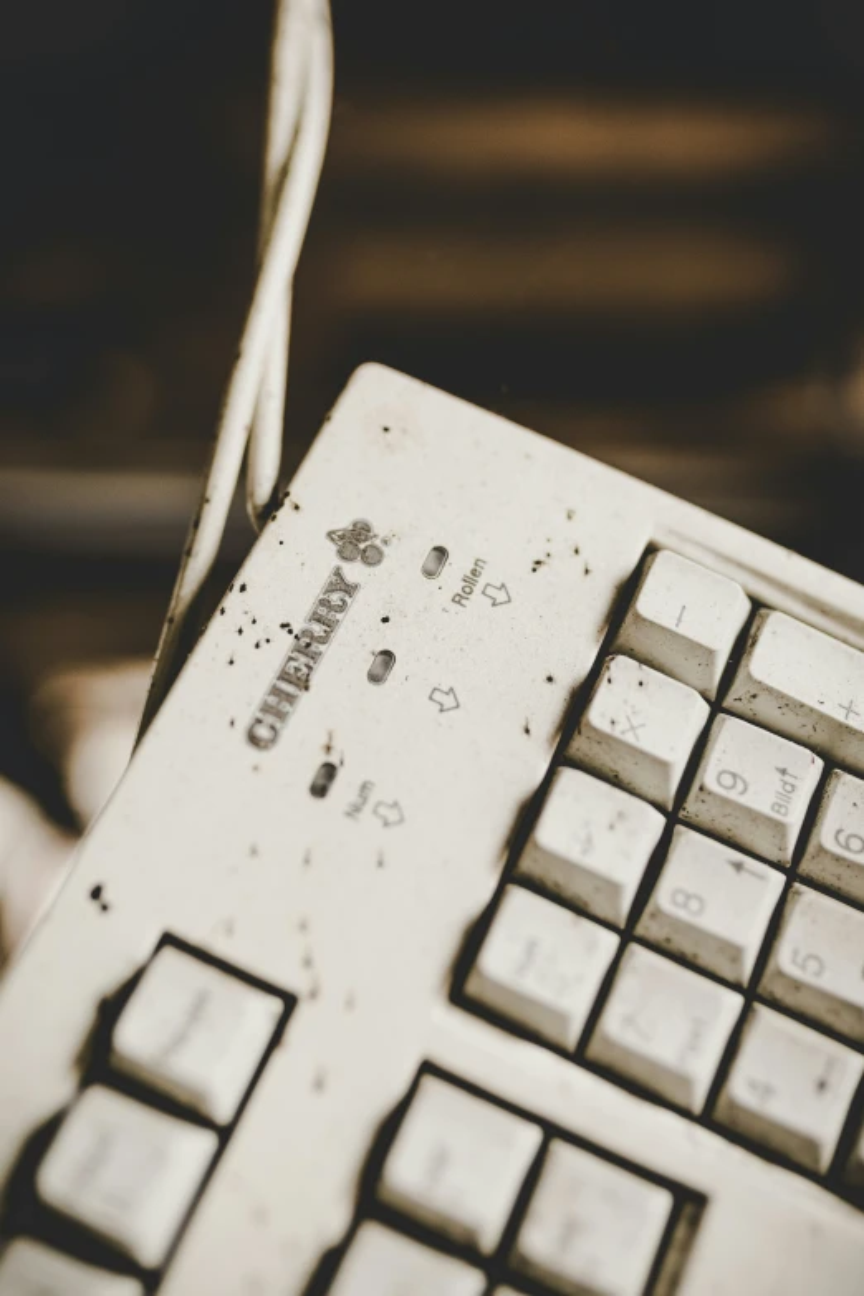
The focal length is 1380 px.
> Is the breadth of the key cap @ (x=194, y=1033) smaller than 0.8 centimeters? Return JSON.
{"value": false}
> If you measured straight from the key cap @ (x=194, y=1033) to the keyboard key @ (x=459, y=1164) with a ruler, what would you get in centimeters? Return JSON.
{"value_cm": 3.9}
